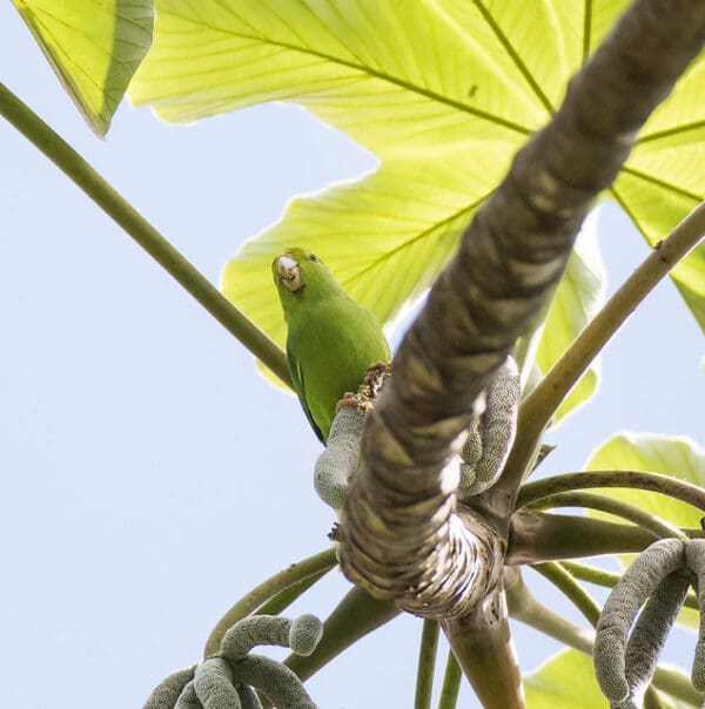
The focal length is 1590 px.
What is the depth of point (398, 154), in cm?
107.6
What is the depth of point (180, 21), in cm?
97.7
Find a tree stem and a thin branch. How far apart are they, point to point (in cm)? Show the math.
Tree stem: at (596, 343), depth: about 79.9 cm
Thin branch: at (573, 537), depth: about 83.2 cm
Offset across the image: about 10.2 cm
Depth offset = 83.2 - 79.9 = 3.3 cm
Straight-line distance = sqrt(offset across the image^2 + depth offset^2) = sqrt(10.2^2 + 3.3^2) = 10.7 cm
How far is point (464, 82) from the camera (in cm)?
102.0
